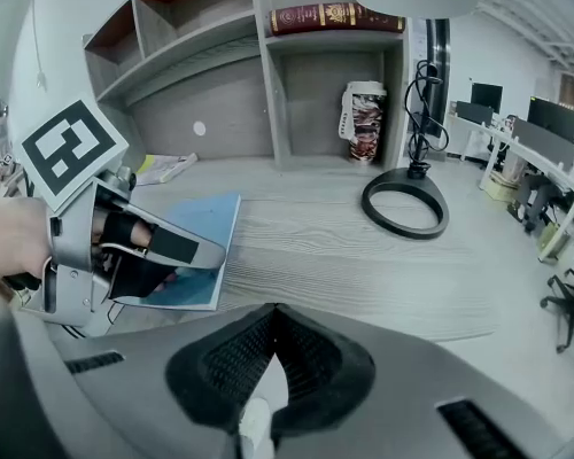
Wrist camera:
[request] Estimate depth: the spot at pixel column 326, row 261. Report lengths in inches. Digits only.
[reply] 7.6
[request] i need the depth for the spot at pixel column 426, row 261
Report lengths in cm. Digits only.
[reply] 17.6
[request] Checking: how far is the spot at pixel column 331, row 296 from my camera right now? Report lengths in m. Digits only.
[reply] 0.161
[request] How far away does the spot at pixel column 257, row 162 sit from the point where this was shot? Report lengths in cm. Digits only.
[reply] 45.8
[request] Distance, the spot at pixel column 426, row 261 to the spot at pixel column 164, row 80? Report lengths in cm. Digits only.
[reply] 75.4
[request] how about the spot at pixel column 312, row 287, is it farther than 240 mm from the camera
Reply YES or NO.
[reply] NO
